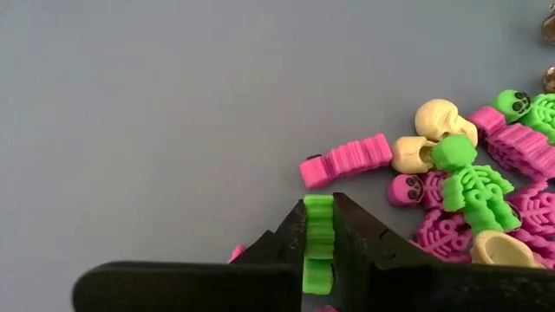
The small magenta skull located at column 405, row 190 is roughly 1.2 cm across.
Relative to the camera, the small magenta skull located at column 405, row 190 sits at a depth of 10.2 cm.
